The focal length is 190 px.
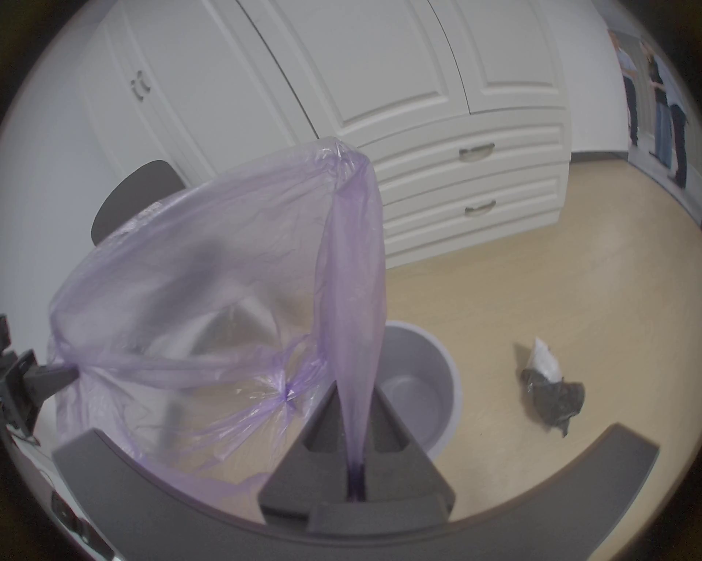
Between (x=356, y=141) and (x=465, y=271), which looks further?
(x=465, y=271)

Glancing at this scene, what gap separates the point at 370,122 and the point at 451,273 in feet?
1.70

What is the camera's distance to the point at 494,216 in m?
0.53

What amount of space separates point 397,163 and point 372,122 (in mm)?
128

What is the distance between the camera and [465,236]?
1.999 feet

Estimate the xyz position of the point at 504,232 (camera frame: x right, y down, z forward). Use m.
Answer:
(0.575, -0.184, 0.577)

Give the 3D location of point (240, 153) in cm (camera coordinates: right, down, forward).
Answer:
(-31.6, -36.6, 42.9)

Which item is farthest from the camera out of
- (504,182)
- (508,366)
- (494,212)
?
(494,212)

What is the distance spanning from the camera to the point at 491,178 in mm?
444

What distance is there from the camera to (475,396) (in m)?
0.34

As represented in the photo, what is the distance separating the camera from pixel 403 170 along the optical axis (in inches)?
18.28

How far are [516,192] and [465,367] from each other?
0.57 meters

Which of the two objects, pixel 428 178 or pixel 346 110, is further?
pixel 428 178

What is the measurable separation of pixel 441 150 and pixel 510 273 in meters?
0.43

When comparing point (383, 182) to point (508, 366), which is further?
point (383, 182)

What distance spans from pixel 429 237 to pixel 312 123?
0.50 metres

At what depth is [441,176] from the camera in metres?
0.47

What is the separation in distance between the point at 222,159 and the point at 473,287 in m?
0.86

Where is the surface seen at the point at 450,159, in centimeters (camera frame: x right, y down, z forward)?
(27.4, -33.3, 42.6)

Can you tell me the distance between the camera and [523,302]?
42.0 centimetres

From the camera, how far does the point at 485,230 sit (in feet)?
1.90

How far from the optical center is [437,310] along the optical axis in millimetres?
534

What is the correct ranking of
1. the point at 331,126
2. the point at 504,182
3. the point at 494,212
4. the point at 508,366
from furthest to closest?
1. the point at 494,212
2. the point at 504,182
3. the point at 331,126
4. the point at 508,366
